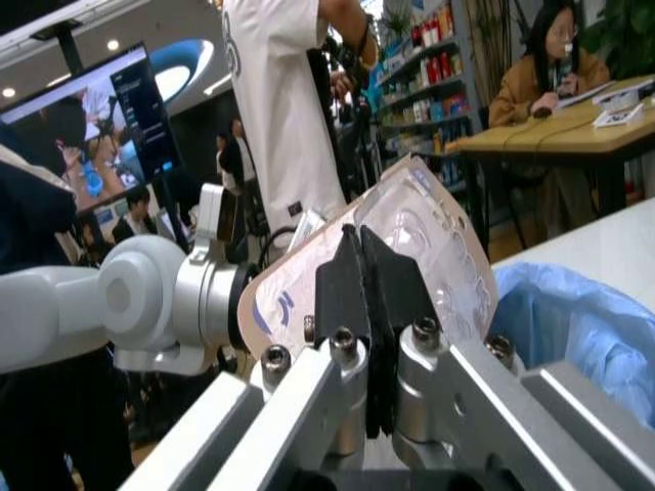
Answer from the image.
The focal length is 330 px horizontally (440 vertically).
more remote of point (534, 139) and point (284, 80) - Point (534, 139)
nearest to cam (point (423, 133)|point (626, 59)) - Point (626, 59)
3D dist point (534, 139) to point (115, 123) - 7 feet
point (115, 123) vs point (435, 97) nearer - Point (115, 123)
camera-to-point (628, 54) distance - 7 feet
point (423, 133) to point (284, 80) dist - 9 feet
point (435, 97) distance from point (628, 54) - 5 feet
